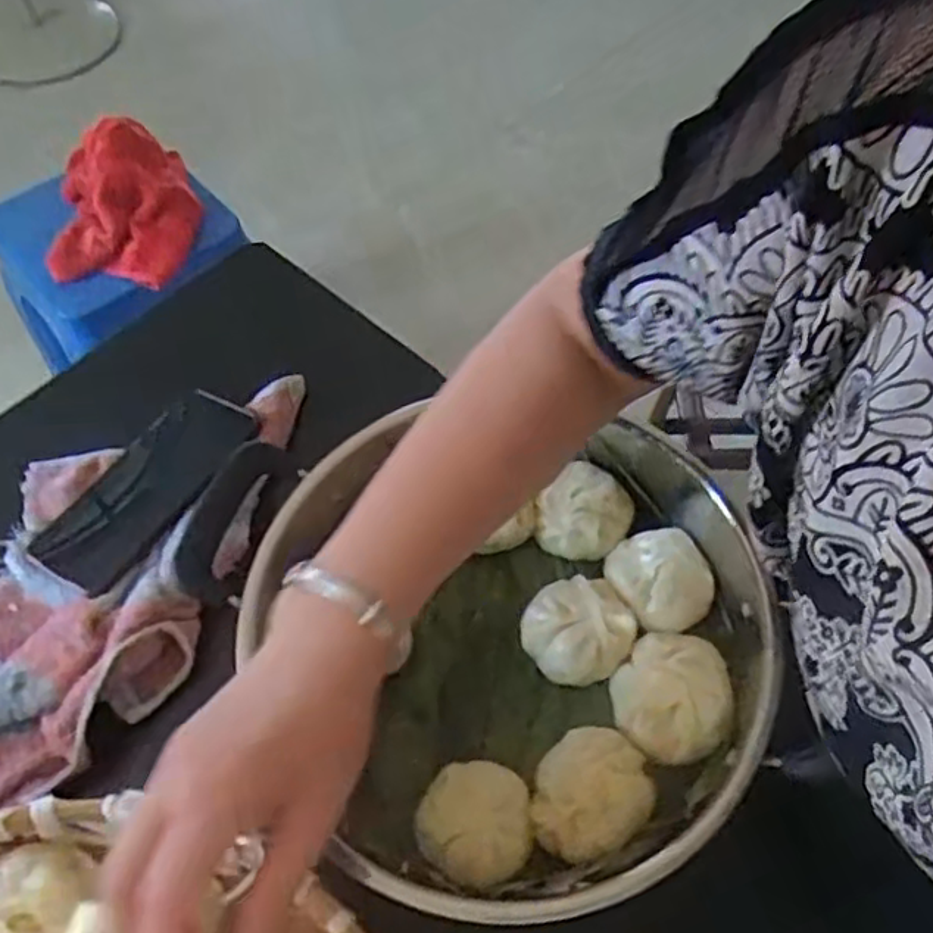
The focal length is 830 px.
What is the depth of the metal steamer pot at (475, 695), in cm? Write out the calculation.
Edge pixels: (235, 661), (782, 661)
Actual size ≈ 32.4 cm
Size in the image = 782 - 235 = 547 px
Depth = focal length * actual size / size in the image = 830 * 32.4 / 547 = 49.2 cm
